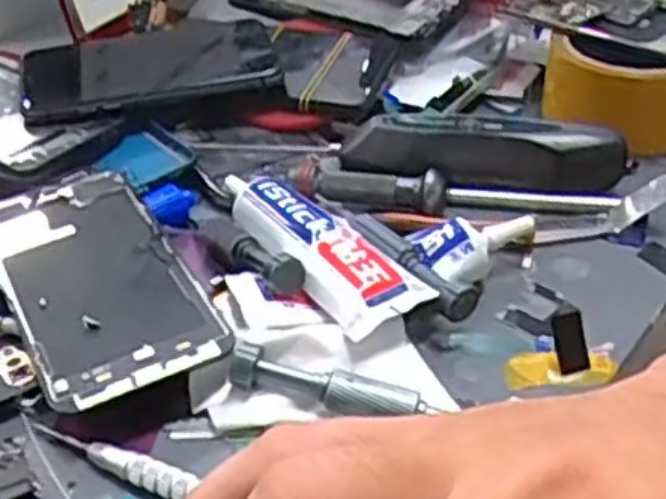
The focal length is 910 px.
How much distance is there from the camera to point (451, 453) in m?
0.19

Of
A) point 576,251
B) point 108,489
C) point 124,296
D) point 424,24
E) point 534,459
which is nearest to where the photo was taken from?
point 534,459

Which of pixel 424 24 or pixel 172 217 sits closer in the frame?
pixel 172 217

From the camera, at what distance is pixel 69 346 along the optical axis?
0.36m

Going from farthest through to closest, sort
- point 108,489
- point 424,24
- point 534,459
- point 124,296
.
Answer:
point 424,24 > point 124,296 > point 108,489 > point 534,459

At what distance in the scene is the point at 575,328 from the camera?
0.37m

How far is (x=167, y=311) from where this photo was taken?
1.231 feet

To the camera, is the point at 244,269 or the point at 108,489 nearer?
the point at 108,489

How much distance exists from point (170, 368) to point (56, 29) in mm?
348

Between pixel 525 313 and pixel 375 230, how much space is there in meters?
0.08

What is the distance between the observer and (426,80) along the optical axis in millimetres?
567

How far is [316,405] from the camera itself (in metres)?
0.35

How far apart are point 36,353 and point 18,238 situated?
80 mm

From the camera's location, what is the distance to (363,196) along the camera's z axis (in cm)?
46.3

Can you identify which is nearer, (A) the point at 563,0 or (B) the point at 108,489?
(B) the point at 108,489

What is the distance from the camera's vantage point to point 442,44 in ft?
1.91

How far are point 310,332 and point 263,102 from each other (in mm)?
201

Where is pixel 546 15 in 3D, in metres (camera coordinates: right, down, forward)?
(0.133, -0.146, 0.571)

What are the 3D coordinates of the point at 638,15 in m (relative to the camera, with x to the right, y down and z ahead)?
(0.182, -0.139, 0.547)

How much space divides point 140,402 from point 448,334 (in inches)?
5.27

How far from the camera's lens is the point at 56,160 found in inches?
18.83

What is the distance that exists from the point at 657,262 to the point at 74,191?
0.28m

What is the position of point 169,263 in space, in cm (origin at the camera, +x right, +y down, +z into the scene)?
(-7.2, 0.6, 40.1)
